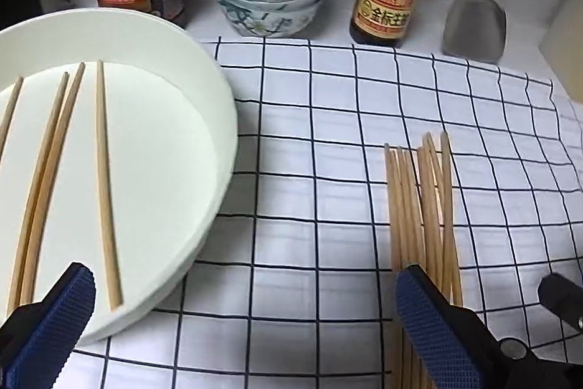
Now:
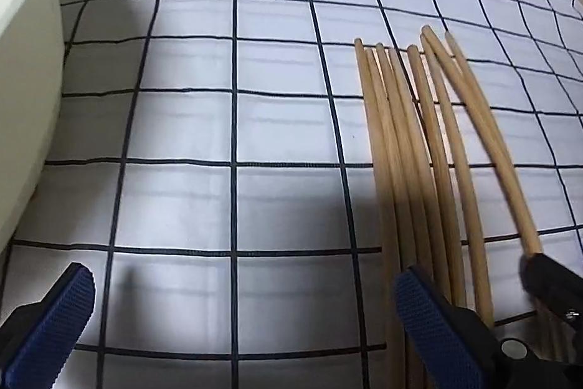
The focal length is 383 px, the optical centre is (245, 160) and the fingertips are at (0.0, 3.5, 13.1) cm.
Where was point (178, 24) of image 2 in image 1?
[275, 126]
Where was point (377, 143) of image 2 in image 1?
[393, 211]
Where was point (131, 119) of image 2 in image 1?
[257, 192]
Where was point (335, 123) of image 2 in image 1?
[370, 199]
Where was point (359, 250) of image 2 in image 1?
[380, 272]
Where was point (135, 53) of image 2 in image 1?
[252, 147]
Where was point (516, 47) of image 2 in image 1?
[494, 140]
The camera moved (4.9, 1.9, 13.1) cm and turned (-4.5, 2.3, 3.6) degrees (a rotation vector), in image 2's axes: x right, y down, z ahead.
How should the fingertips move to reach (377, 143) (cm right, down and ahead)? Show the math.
In image 1: (393, 211)
Lens distortion: too large to triangulate
Depth: about 16.9 cm
Right of the camera: about 6.1 cm
Down from the camera: about -0.8 cm
From the fingertips = (right, down, depth) - fingertips = (6.1, -0.8, 16.9) - (0.0, 3.5, 13.1) = (6.1, -4.3, 3.8) cm
Would closing now pinch that exact spot? no
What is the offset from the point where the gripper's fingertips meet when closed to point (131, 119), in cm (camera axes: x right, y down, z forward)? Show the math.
In image 1: (257, 192)
Lens distortion: small
Without the rotation = (257, 192) rotated by (4.5, -2.3, -3.6) degrees = (243, 162)
Parallax in x = 243 - 131 = 112 px
Pixels from centre = 243 - 245 = -2 px
Depth = (focal length * move right - pixels from centre * move ahead) / parallax = (383 * 4.9 - (-2) * 13.1) / 112 = (1876.7 - (-26.2)) / 112 = 1902.9 / 112 = 17.0 cm
Right of the camera: about -5.3 cm
Down from the camera: about -1.9 cm
From the fingertips = (right, down, depth) - fingertips = (-5.3, -1.9, 17.0) - (0.0, 3.5, 13.1) = (-5.3, -5.4, 3.9) cm
Would closing now pinch that exact spot? no
